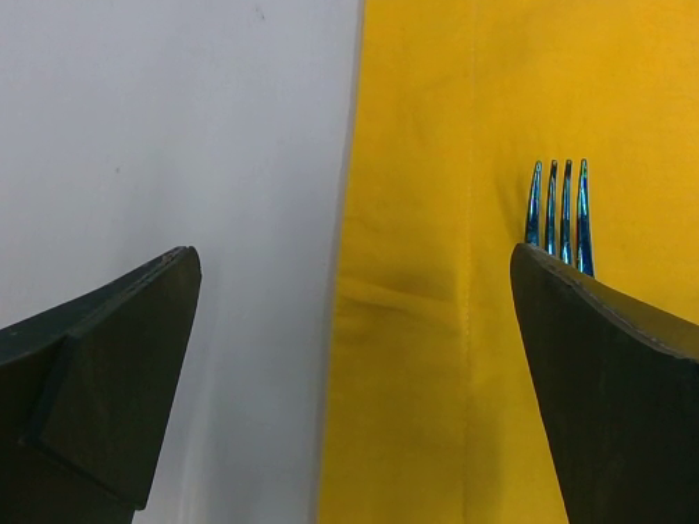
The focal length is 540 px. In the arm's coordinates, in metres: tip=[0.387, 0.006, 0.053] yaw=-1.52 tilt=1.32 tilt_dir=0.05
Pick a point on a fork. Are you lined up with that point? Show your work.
Fork: pixel (531, 232)
Where the gripper would land if it went straight down: (352, 295)
Offset right in the image: about 0.061 m
Offset up in the image: about 0.021 m
Image right, in the arm's axes = (cos(yaw), sin(yaw)) = (cos(-1.52), sin(-1.52)) = (0.051, -0.999)
Image up, in the arm's axes = (-sin(yaw), cos(yaw)) = (0.999, 0.051)
Move = offset right * image right + offset up * image up = 0.061 * (0.051, -0.999) + 0.021 * (0.999, 0.051) = (0.024, -0.060) m
New position = tip + move = (0.387, 0.006) + (0.024, -0.060) = (0.411, -0.054) m
Length of the move = sqrt(0.024^2 + (-0.060)^2) = 0.065 m
Lined up (within 0.02 m)? 0.065 >= 0.02, so no
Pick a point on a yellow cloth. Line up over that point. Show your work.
Yellow cloth: pixel (614, 38)
Where the gripper would land if it went straight down: (352, 295)
Offset right in the image: about 0.107 m
Offset up in the image: about 0.106 m
Image right, in the arm's axes = (cos(yaw), sin(yaw)) = (cos(-1.52), sin(-1.52)) = (0.051, -0.999)
Image up, in the arm's axes = (-sin(yaw), cos(yaw)) = (0.999, 0.051)
Move = offset right * image right + offset up * image up = 0.107 * (0.051, -0.999) + 0.106 * (0.999, 0.051) = (0.111, -0.101) m
New position = tip + move = (0.387, 0.006) + (0.111, -0.101) = (0.498, -0.095) m
Length of the move = sqrt(0.111^2 + (-0.101)^2) = 0.150 m
Lined up already (within 0.02 m)? 0.150 >= 0.02, so no
